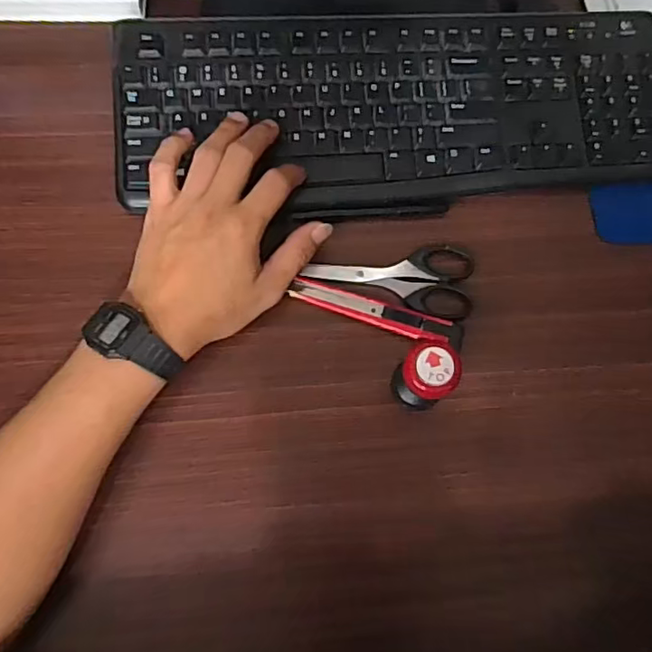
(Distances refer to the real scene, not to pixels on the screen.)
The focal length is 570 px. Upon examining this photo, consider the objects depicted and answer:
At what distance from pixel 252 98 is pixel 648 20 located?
340 mm

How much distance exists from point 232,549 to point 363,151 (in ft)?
0.983

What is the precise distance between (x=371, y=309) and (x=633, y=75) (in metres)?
0.295

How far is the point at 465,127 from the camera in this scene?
1.416ft

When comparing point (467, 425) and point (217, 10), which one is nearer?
point (467, 425)

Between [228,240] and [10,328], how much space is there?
0.558 ft

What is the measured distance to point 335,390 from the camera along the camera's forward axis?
41.2 centimetres

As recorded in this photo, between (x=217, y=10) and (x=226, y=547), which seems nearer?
(x=226, y=547)

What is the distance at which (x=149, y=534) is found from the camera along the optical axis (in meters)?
0.385

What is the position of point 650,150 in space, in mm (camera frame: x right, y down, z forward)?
(261, -141, 429)

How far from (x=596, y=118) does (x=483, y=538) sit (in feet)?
1.109

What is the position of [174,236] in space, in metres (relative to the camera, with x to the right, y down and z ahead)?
(-0.097, -0.059, 0.383)

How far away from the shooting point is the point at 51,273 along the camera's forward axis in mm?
428

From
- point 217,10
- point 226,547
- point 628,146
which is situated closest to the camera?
point 226,547

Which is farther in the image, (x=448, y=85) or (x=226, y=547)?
(x=448, y=85)

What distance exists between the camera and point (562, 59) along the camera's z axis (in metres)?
0.442

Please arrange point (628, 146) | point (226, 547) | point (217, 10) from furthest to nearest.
point (217, 10) > point (628, 146) > point (226, 547)

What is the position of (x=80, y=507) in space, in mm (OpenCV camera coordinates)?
(-145, 108, 360)

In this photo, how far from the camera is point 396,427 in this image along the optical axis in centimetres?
40.7

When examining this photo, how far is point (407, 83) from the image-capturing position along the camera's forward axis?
437 millimetres

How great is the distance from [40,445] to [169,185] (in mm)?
176

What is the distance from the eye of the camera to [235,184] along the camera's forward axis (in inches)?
15.06

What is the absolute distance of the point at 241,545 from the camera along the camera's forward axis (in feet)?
1.287
